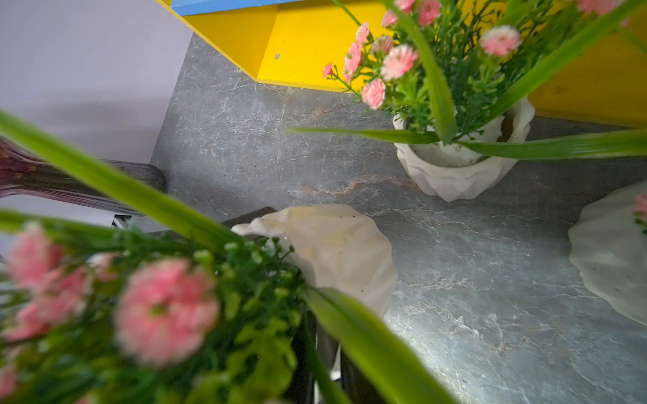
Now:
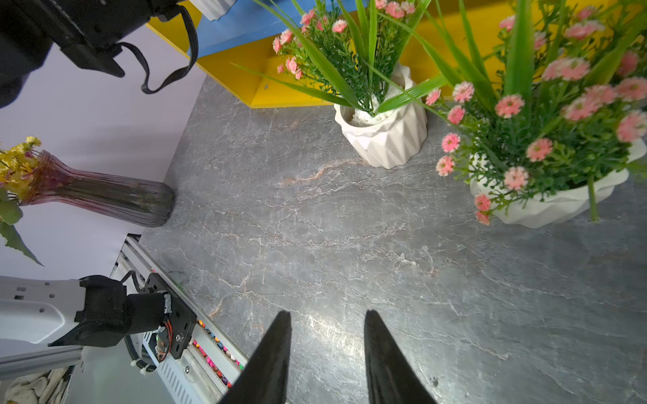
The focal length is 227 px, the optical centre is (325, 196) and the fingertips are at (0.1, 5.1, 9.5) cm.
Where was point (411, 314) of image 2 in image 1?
[469, 393]
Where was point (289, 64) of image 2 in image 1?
[368, 88]
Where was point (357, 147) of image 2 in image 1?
[415, 177]
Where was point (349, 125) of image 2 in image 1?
[418, 158]
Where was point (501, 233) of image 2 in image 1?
[608, 323]
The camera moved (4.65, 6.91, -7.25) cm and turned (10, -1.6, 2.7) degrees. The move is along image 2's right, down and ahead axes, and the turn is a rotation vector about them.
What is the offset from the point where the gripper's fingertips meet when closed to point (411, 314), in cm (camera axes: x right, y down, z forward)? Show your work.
Same point in image 1: (469, 393)
Lens distortion: small
Without the rotation = (469, 393) rotated by (-10, 1.6, -2.7) degrees = (520, 472)
Disparity in y = 472 - 314 = 158 px
Pixels from centre = 472 - 196 = 276 px
Depth = (focal length * move down - pixels from centre * move ahead) / disparity = (227 * 6.91 - 276 * (-7.25)) / 158 = (1568.57 - (-2001)) / 158 = 3569.57 / 158 = 22.6 cm
Right of the camera: about 8.7 cm
Down from the camera: about 11.0 cm
Offset = (right, down, depth) - fingertips = (8.7, 11.0, 22.6) - (0.1, 5.1, 9.5) = (8.6, 5.9, 13.1) cm
Between the fingers? no
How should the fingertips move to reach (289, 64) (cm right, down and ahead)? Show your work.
Same point in image 1: (368, 88)
Lens distortion: small
Without the rotation = (368, 88) rotated by (-10, 1.6, -2.7) degrees = (368, 131)
Disparity in x = 368 - 289 = 79 px
Pixels from centre = 368 - 325 = 43 px
Depth = (focal length * move right - pixels from centre * move ahead) / disparity = (227 * 4.65 - 43 * (-7.25)) / 79 = (1055.55 - (-311.75)) / 79 = 1367.3 / 79 = 17.3 cm
Right of the camera: about -2.7 cm
Down from the camera: about -9.4 cm
Offset = (right, down, depth) - fingertips = (-2.7, -9.4, 17.3) - (0.1, 5.1, 9.5) = (-2.8, -14.5, 7.8) cm
Between the fingers? no
